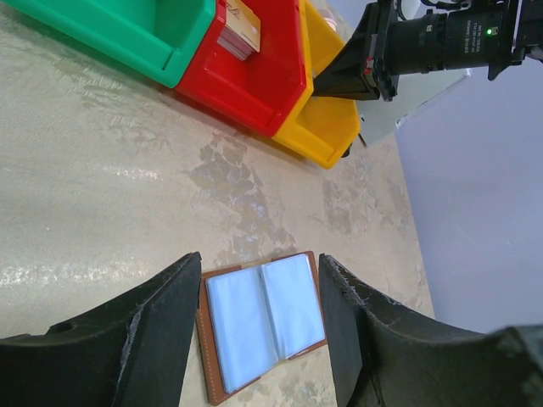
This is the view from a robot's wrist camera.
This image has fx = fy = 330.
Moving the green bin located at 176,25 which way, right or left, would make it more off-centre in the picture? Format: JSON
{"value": "left"}
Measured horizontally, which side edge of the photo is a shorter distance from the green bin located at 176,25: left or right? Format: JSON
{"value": "left"}
